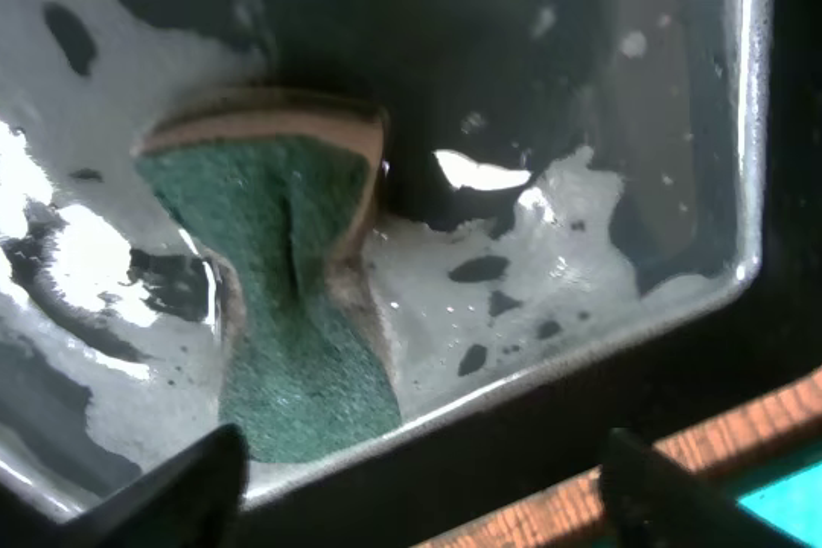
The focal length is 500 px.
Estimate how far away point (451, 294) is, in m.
0.154
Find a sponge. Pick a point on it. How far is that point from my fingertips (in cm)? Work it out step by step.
Where the fingertips would meet: pixel (418, 450), depth ≈ 9.5 cm
Sponge: pixel (258, 168), depth ≈ 9.3 cm
Forward = object depth − fingertip depth = 9.3 − 9.5 = -0.2 cm
Right of the fingertips ≈ -3.0 cm
Down from the fingertips ≈ -5.4 cm
Straight-line distance = √(forward² + right² + down²) = √((-0.2)² + (-3.0)² + (-5.4)²) = 6.2 cm
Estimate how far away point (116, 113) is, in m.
0.111
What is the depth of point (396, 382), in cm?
16.8
